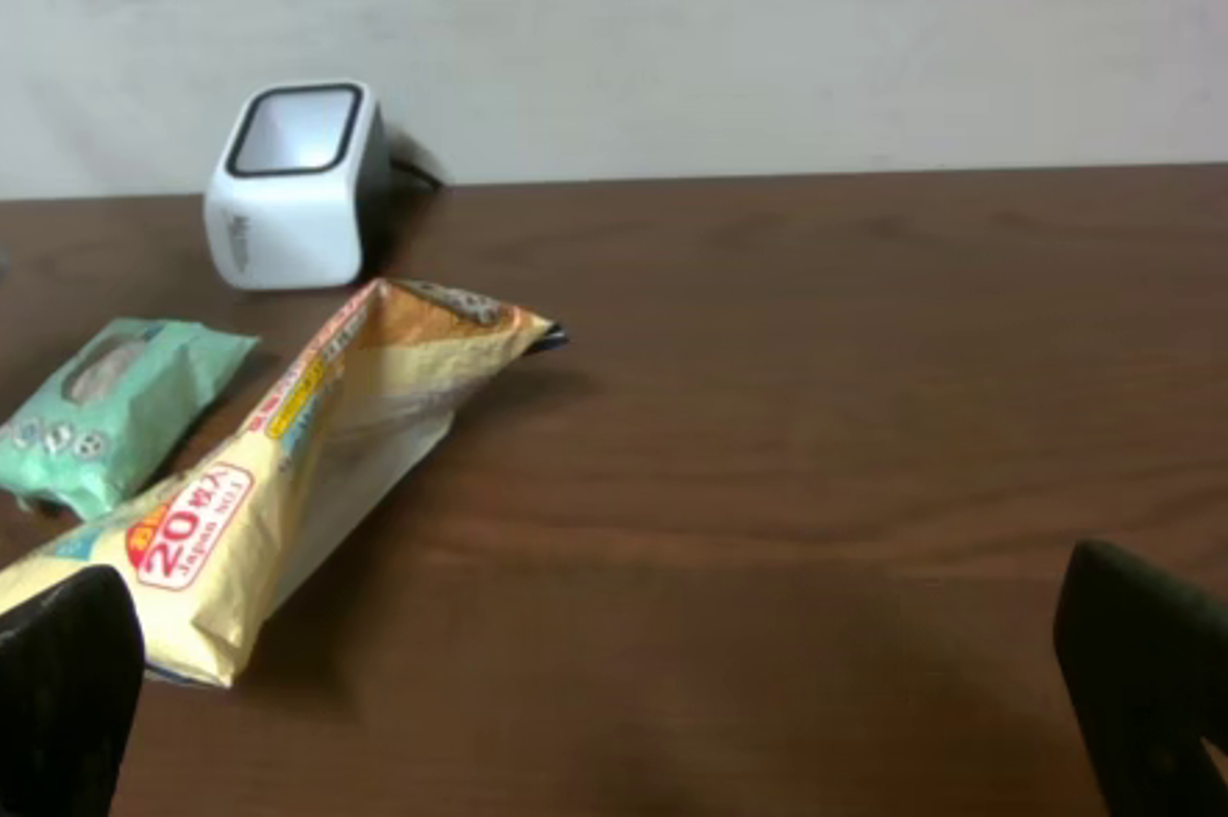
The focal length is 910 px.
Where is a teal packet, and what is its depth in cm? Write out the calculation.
Location: (84, 440)
Opposite edges: (19, 496), (210, 331)
Apparent size = √((210 - 19)² + (496 - 331)²) = 252 px
Real size ≈ 10.2 cm
Distance = focal length · real size / apparent size = 910 · 10.2 / 252 = 36.8 cm
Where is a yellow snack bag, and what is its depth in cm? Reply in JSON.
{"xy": [229, 534], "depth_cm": 24.8}
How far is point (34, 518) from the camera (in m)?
0.37
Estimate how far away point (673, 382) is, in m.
0.41
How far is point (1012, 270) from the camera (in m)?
0.47
